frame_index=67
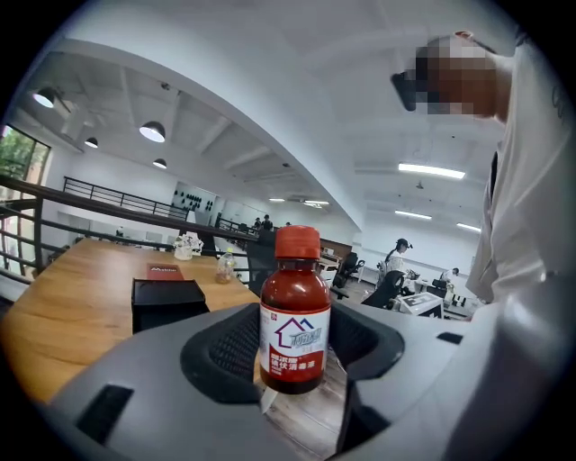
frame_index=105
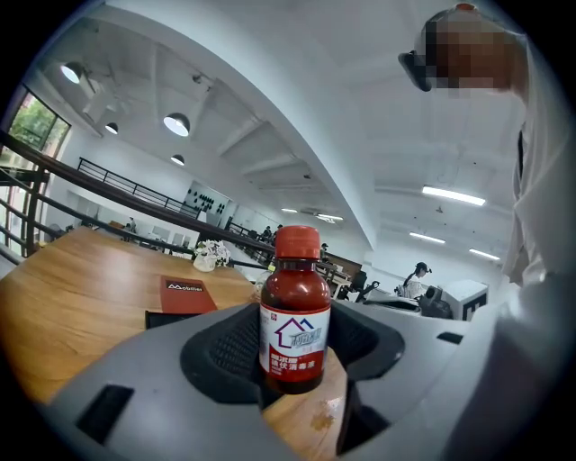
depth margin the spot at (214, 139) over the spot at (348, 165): 1.83 meters.
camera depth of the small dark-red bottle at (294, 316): 0.08 meters.
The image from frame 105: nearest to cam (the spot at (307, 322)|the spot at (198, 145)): The spot at (307, 322).
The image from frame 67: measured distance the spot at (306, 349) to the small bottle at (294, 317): 0.03 meters.
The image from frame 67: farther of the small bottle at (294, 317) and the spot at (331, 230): The spot at (331, 230).
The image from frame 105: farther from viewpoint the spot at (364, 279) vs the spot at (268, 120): The spot at (364, 279).
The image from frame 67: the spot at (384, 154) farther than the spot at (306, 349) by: 2.49 meters.
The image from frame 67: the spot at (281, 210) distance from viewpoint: 6.81 meters.
